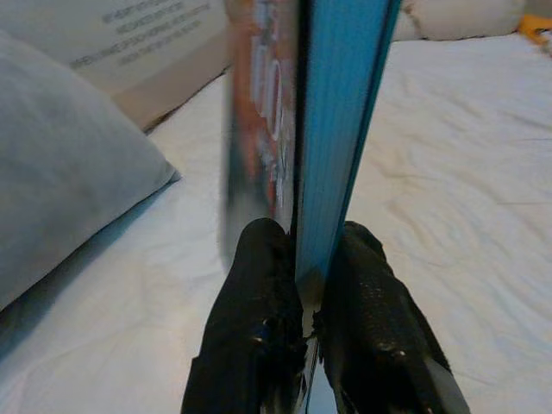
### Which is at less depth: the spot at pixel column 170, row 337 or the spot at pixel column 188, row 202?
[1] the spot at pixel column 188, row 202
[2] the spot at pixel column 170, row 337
2

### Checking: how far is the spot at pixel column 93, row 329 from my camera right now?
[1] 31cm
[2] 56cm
1

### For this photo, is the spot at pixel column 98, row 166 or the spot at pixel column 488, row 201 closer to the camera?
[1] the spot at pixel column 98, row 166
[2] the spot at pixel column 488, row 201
1

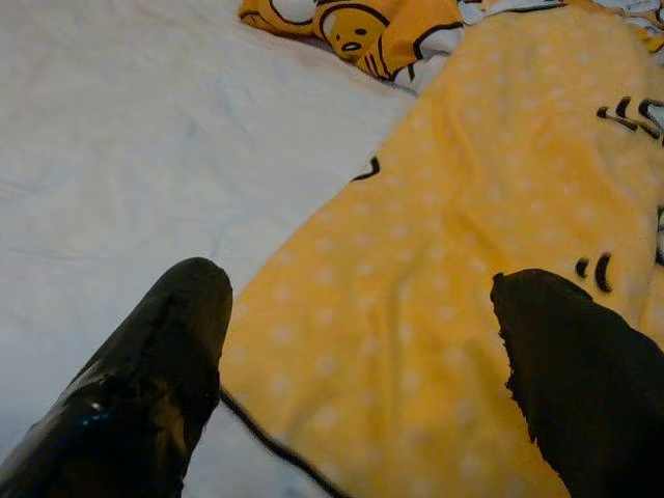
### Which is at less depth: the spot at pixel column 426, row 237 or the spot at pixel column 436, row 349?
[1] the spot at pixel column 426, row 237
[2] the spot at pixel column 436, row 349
2

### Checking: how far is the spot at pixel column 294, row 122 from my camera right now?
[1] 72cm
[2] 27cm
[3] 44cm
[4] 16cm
3

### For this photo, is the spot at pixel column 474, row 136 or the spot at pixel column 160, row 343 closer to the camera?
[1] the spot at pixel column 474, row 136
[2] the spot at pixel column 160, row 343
2

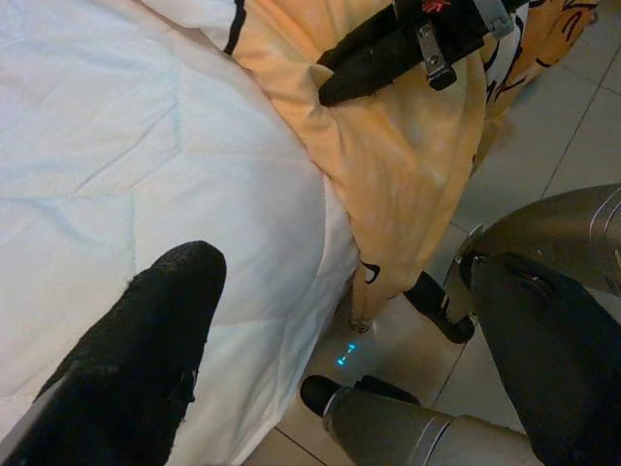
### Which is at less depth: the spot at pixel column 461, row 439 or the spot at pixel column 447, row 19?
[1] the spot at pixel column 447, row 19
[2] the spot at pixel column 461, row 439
1

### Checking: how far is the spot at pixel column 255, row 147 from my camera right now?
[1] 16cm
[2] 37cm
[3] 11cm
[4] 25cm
4

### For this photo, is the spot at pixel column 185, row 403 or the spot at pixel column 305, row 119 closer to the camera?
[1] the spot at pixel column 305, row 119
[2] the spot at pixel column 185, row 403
2

